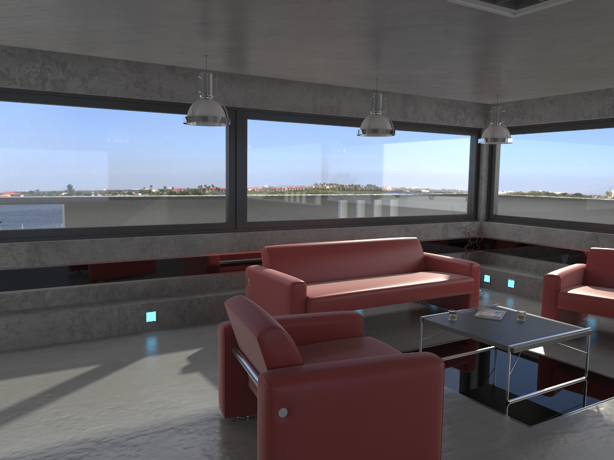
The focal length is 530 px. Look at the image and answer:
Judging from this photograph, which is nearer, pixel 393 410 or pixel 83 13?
pixel 393 410

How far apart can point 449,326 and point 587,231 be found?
387 centimetres

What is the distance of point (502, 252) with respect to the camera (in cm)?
826

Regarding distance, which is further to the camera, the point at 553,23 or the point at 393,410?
the point at 553,23

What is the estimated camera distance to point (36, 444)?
10.6ft

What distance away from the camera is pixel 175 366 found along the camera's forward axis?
461cm

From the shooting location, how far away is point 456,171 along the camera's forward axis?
27.6 ft

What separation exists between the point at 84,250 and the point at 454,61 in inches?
160

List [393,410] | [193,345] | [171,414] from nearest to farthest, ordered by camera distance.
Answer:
[393,410], [171,414], [193,345]

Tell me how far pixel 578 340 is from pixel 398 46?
3.63 metres

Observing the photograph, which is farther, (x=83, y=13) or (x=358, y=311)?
(x=358, y=311)

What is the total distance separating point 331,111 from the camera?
6.93 meters

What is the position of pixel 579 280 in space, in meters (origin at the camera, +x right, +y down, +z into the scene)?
(3.06, 0.56, 5.97)

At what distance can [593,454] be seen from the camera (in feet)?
10.6

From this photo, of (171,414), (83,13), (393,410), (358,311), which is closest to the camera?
(393,410)

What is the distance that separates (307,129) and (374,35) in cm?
328

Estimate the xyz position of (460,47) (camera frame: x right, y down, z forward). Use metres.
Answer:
(1.15, -1.38, 4.00)

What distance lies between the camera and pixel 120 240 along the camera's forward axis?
18.7 ft

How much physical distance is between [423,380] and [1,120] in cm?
467

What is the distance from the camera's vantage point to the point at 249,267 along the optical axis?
19.0ft

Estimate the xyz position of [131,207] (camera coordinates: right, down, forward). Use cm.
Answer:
(-195, -25, 588)

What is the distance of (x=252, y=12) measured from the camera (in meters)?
3.22

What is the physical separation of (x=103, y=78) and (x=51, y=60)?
1.64 ft
